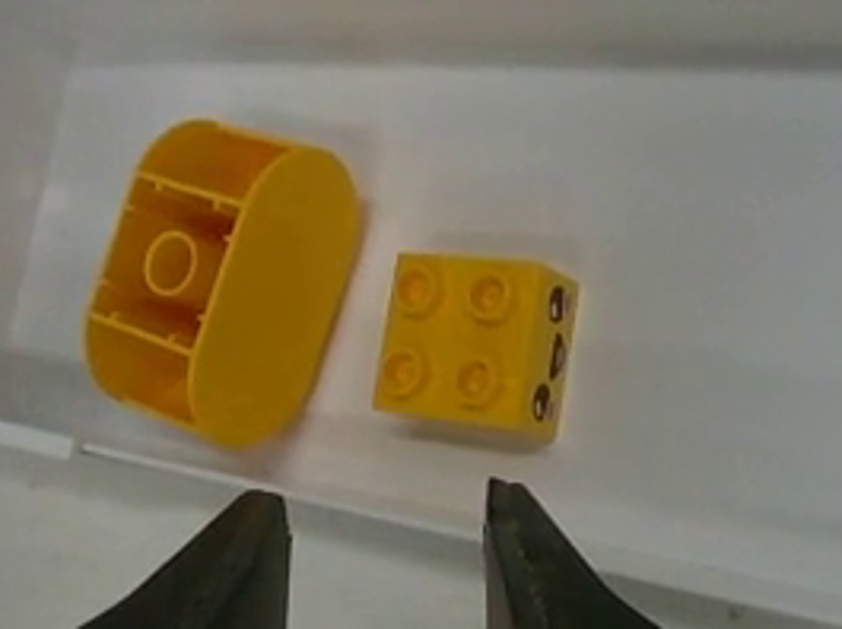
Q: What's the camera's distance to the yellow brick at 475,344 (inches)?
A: 9.3
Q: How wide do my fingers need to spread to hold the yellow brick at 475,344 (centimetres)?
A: 3.6
